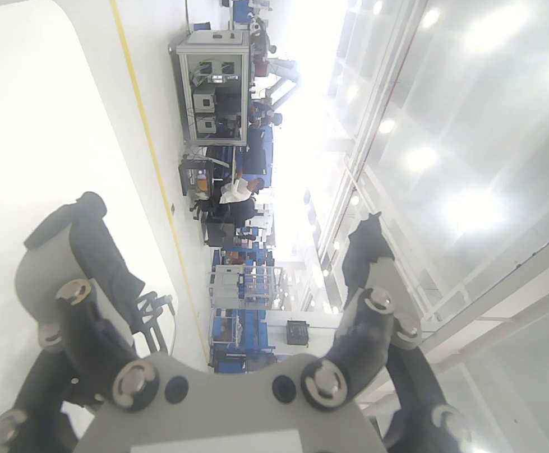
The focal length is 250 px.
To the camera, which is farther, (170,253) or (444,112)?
(444,112)

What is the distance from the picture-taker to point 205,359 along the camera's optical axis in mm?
5263

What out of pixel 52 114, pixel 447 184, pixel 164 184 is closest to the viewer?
pixel 52 114

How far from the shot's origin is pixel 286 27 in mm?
5981

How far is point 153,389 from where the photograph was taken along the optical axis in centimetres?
6.5

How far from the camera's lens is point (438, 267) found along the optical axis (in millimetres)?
4159

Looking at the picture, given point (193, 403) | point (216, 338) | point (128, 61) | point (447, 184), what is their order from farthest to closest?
point (216, 338), point (447, 184), point (128, 61), point (193, 403)

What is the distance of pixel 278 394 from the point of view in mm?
70

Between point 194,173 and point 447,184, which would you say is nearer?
point 194,173

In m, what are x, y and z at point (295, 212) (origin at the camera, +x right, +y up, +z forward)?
(0.512, 0.421, 7.284)

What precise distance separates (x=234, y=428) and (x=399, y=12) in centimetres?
645.7

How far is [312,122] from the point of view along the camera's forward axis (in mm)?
6713

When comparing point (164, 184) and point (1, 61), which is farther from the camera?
point (164, 184)

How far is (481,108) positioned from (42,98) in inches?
176.94

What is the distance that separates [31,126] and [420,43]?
574.9cm

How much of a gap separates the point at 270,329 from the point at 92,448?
627.6 cm

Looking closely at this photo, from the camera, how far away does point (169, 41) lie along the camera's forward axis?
7.662ft

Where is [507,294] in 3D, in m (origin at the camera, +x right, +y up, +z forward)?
(1.905, -0.552, 2.472)

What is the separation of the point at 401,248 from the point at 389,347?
208.68 inches

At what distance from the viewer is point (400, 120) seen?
5.05 metres

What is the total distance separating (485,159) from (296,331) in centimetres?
443.4

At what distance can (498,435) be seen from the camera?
385.4cm

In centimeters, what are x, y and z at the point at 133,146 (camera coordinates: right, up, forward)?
(-109.1, 61.7, 174.2)
